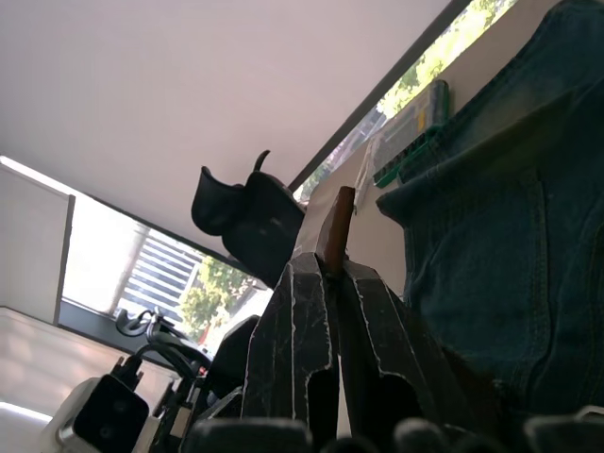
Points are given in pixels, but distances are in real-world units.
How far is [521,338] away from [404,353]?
234 mm

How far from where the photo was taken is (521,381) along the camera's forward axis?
22.8 cm

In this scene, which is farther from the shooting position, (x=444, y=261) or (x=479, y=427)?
(x=444, y=261)

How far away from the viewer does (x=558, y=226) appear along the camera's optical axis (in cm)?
26.8

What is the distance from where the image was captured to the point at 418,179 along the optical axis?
432 mm

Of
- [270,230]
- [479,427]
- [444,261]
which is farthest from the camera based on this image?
[270,230]

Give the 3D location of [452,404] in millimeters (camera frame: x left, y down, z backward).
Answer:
(-23, 28, -58)

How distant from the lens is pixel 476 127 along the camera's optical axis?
16.95 inches

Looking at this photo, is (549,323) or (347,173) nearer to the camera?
(549,323)

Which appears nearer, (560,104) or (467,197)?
(560,104)

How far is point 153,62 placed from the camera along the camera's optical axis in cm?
97.2

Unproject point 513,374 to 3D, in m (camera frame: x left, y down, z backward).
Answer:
(-0.133, 0.095, -0.234)

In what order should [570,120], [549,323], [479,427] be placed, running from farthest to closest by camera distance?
[570,120], [549,323], [479,427]

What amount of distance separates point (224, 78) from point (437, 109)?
2.085 ft

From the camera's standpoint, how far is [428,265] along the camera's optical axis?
1.256 feet

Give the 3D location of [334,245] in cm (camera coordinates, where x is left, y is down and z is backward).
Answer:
(-0.7, 0.5, -9.0)

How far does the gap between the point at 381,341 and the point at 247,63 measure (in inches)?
38.05

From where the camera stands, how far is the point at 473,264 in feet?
1.080

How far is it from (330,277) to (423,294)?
0.307 metres

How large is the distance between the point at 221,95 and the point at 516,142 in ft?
2.752

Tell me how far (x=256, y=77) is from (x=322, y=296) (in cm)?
95.7

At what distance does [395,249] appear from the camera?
46.7 cm

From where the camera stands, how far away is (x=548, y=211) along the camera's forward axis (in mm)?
282
